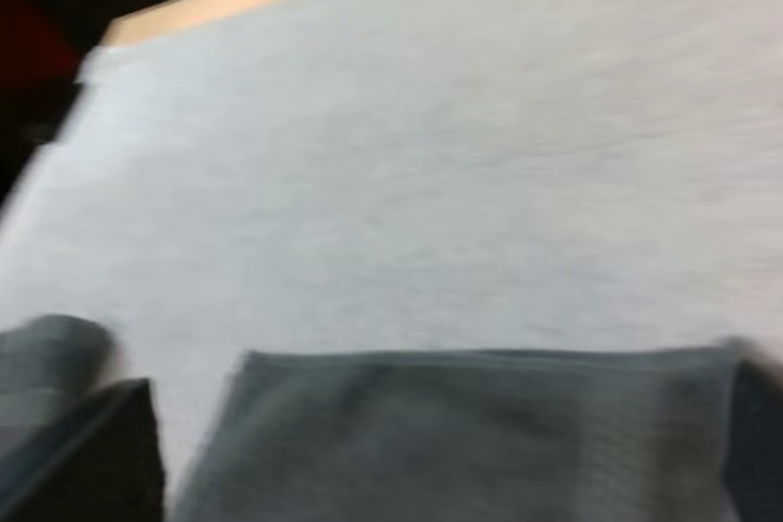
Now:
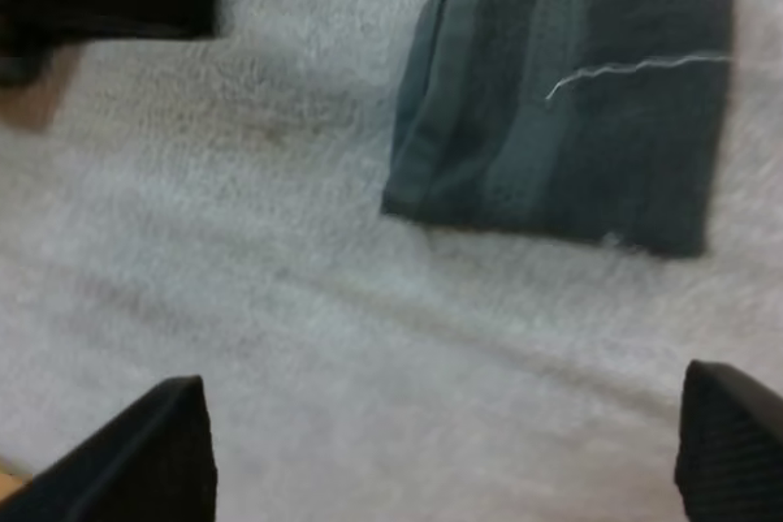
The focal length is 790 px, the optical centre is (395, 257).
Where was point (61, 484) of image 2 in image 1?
on the gripper
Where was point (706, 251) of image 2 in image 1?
out of view
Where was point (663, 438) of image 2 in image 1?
out of view
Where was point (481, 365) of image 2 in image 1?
out of view
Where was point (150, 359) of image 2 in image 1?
out of view
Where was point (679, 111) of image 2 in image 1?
[682, 513]
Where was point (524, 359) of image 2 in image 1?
out of view
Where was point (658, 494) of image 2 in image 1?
out of view
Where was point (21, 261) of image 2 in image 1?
out of view
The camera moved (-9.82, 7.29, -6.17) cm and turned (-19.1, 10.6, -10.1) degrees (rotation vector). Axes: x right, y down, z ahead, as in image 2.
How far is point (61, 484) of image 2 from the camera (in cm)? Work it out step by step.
In image 1: it moves with the camera, so can't triangulate
Depth by eye ≈ 7.9 cm
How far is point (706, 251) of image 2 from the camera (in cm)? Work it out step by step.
In image 1: out of view, so can't triangulate
Depth by eye ≈ 37.1 cm
